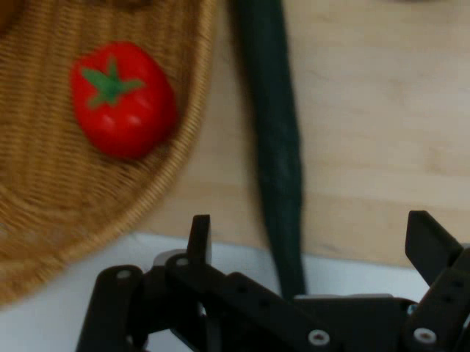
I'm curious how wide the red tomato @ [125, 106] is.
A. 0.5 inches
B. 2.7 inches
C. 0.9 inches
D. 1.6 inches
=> B.
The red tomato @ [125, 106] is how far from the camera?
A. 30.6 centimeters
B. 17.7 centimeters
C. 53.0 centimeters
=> A.
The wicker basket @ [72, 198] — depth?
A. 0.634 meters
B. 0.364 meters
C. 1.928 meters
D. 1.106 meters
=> B.
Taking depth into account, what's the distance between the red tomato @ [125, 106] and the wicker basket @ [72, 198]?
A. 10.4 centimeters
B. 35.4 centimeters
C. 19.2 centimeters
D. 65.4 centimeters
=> A.
